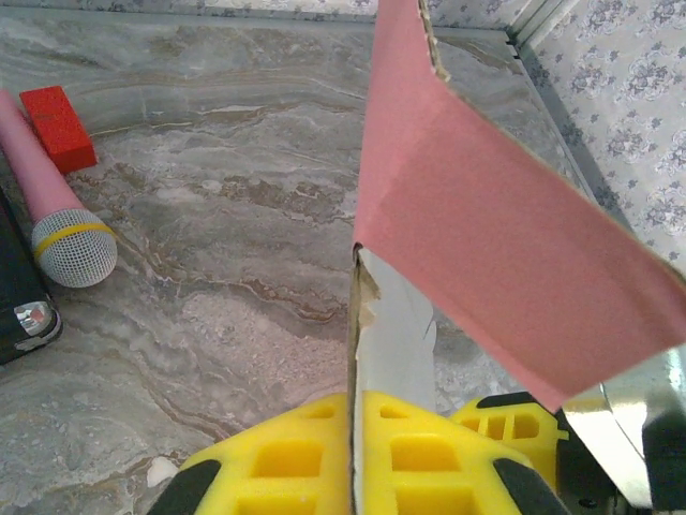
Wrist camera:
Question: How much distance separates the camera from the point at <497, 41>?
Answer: 25.3 in

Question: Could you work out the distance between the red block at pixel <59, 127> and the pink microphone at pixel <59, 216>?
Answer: 3.4 in

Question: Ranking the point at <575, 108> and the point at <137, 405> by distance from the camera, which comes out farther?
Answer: The point at <575, 108>

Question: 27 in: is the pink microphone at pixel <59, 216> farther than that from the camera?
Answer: No

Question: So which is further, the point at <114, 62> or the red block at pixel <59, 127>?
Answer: The point at <114, 62>

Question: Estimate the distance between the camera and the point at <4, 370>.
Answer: 11.1 in

